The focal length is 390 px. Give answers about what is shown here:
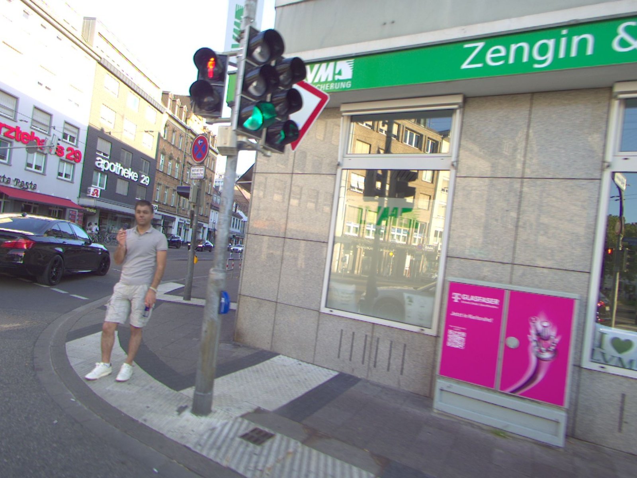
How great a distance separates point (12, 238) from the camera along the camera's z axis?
735cm

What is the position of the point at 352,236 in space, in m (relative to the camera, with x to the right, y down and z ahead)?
(0.44, -0.03, 5.08)

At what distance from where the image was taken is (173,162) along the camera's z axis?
175ft

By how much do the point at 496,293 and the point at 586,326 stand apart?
34.0 inches

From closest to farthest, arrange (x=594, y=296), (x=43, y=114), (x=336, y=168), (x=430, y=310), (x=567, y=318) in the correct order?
1. (x=567, y=318)
2. (x=594, y=296)
3. (x=430, y=310)
4. (x=336, y=168)
5. (x=43, y=114)

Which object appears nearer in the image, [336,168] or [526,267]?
[526,267]

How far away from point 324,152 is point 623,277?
31.3 ft

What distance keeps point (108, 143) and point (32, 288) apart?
35403mm

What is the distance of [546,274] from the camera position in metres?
3.97

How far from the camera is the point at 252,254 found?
566 cm

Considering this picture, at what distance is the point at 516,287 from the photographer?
12.7 feet

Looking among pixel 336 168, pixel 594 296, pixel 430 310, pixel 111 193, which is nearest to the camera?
pixel 594 296

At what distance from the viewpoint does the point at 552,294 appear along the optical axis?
3.66 meters

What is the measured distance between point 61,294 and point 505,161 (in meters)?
8.27

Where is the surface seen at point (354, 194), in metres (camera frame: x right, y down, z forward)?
(0.52, -0.61, 5.64)

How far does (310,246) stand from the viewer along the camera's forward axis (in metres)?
5.25

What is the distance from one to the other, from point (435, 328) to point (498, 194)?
1.55 m

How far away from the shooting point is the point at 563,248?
394cm

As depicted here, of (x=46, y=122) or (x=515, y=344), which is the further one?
(x=46, y=122)

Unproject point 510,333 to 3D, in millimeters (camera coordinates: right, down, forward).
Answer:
(1823, 870, 3776)

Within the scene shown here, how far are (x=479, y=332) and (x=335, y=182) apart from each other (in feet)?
7.98

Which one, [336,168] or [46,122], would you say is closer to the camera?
[336,168]

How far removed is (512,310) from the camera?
3790mm
